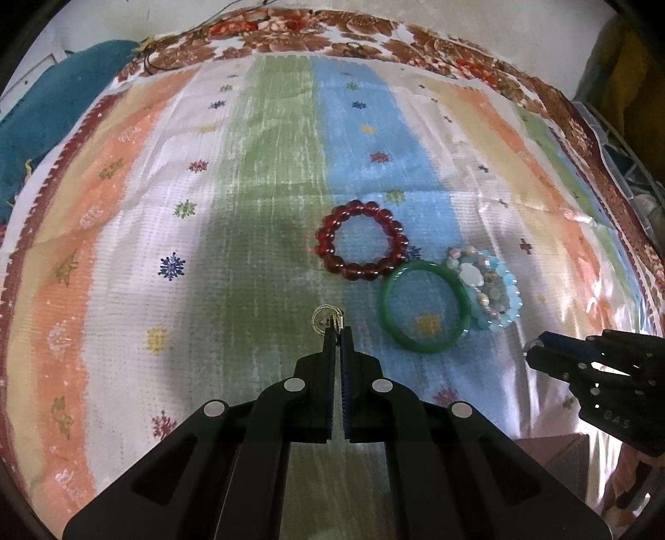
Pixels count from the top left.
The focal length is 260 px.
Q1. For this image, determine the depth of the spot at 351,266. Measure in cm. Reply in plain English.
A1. The camera sees the spot at 351,266 at a depth of 18.5 cm.

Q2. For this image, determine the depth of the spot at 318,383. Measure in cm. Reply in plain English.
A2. The camera sees the spot at 318,383 at a depth of 8.1 cm.

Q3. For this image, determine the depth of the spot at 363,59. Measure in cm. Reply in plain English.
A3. The camera sees the spot at 363,59 at a depth of 39.7 cm.

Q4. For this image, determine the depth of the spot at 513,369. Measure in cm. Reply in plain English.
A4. The camera sees the spot at 513,369 at a depth of 16.4 cm.

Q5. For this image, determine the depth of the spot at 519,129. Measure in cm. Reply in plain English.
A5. The camera sees the spot at 519,129 at a depth of 39.0 cm.

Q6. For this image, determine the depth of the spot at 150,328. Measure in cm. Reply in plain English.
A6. The camera sees the spot at 150,328 at a depth of 13.8 cm.

